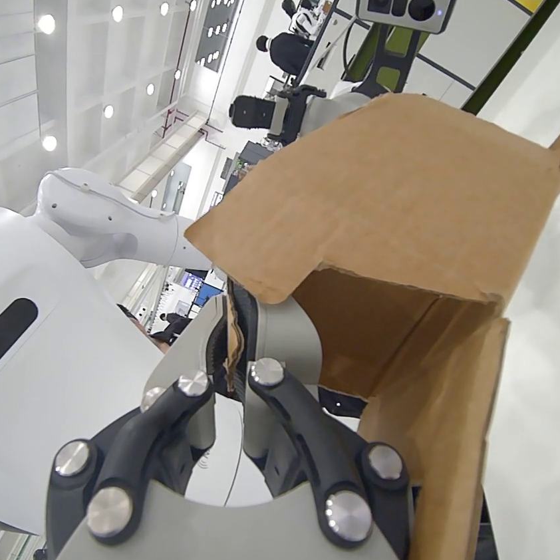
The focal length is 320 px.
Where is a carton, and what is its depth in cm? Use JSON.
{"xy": [402, 220], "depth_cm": 9.5}
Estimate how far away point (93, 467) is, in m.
0.066
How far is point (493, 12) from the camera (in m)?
1.406
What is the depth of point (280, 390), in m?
0.078
